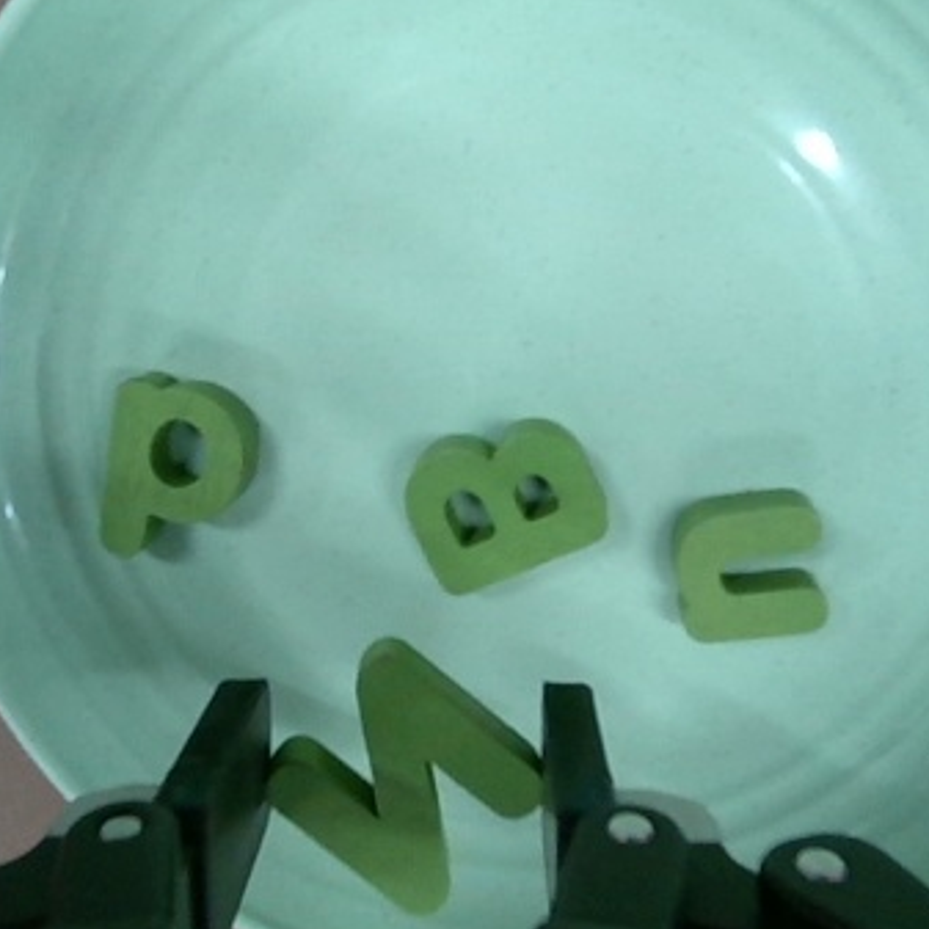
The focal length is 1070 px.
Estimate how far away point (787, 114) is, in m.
0.16
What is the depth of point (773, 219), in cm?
16.8
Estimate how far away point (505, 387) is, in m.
0.18
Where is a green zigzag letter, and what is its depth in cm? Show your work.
Pixel: (403, 798)
Edges: (339, 859), (475, 700)
Size in pixels = sqrt((475 - 339)^2 + (859 - 700)^2) = 209 px
True size: about 3.0 cm
Distance from the camera = focal length * true size / size in pixels = 1070 * 3.0 / 209 = 15.4 cm
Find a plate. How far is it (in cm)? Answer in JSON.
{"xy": [627, 114], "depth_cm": 16.8}
